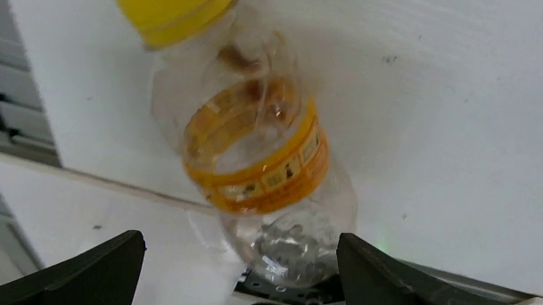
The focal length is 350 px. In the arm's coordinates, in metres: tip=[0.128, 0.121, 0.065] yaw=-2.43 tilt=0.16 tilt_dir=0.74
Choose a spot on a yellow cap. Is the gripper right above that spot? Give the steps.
Yellow cap: at (173, 10)
Going straight down, the gripper lands at: (258, 149)
Error right in the picture ≈ -0.021 m
Error up in the picture ≈ 0.083 m
Picture right, in the arm's axes = (cos(yaw), sin(yaw)) = (cos(-2.43), sin(-2.43)) = (-0.757, -0.653)
Picture up, in the arm's axes = (-sin(yaw), cos(yaw)) = (0.653, -0.757)
Move = error right × picture right + error up × picture up = -0.021 × (-0.757, -0.653) + 0.083 × (0.653, -0.757) = (0.070, -0.049) m
New position = tip + move = (0.128, 0.121) + (0.070, -0.049) = (0.198, 0.072) m
Length of the move = √(0.070² + (-0.049)²) = 0.085 m
Lined up (within 0.02 m)? 0.085 ≥ 0.02, so no
